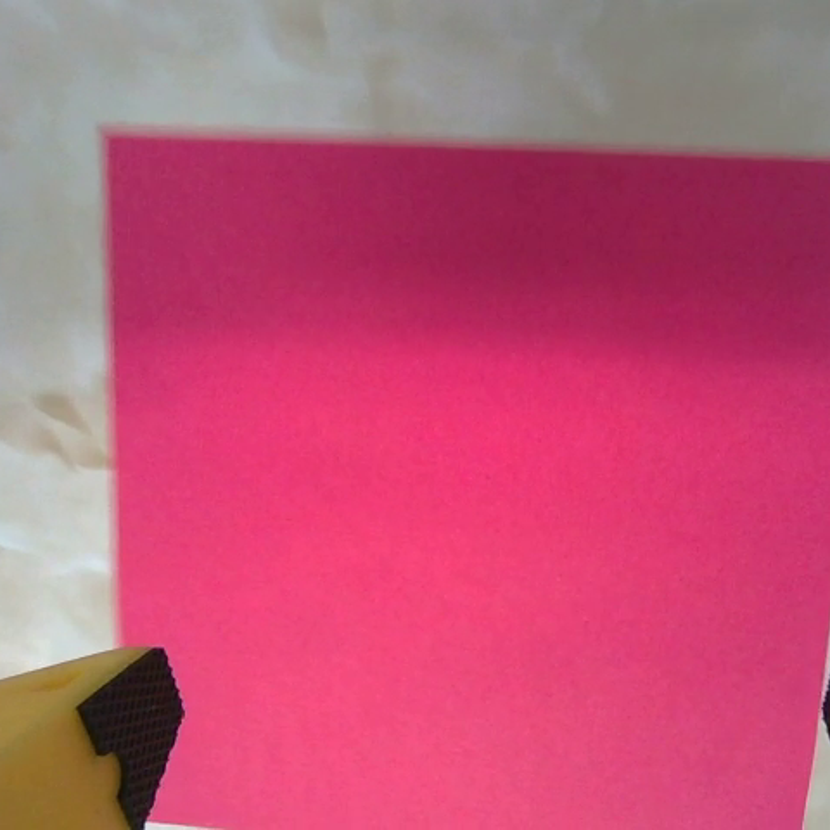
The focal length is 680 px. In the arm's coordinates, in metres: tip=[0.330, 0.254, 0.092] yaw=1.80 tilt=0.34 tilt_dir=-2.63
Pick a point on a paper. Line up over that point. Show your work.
Paper: pixel (486, 424)
Going straight down, the gripper lands at: (532, 521)
Error right in the picture ~ -0.013 m
Error up in the picture ~ 0.026 m
Picture right, in the arm's axes = (cos(yaw), sin(yaw)) = (cos(1.80), sin(1.80)) = (-0.227, 0.974)
Picture up, in the arm's axes = (-sin(yaw), cos(yaw)) = (-0.974, -0.227)
Move = error right * picture right + error up * picture up = -0.013 * (-0.227, 0.974) + 0.026 * (-0.974, -0.227) = (-0.022, -0.019) m
Target = tip + move = (0.330, 0.254) + (-0.022, -0.019) = (0.308, 0.235) m
Distance to move = sqrt((-0.022)**2 + (-0.019)**2) = 0.029 m
Lined up before moving (within 0.02 m)? 0.029 >= 0.02, so no
